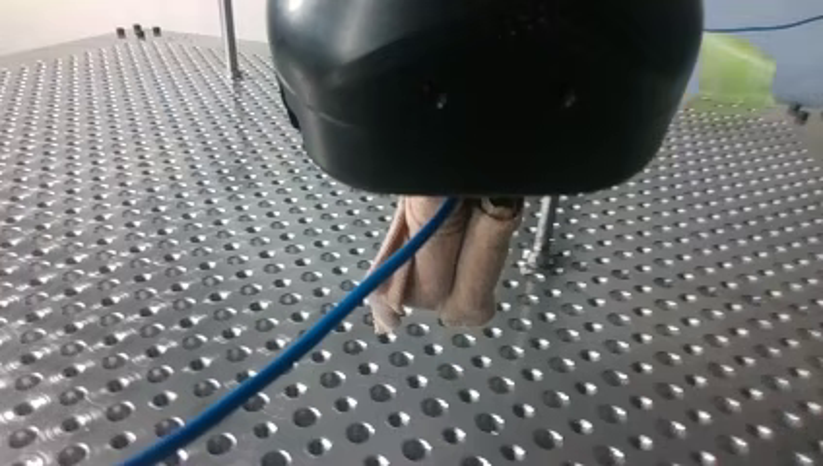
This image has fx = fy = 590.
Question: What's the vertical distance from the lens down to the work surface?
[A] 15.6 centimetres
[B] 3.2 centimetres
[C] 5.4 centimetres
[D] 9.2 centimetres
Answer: A

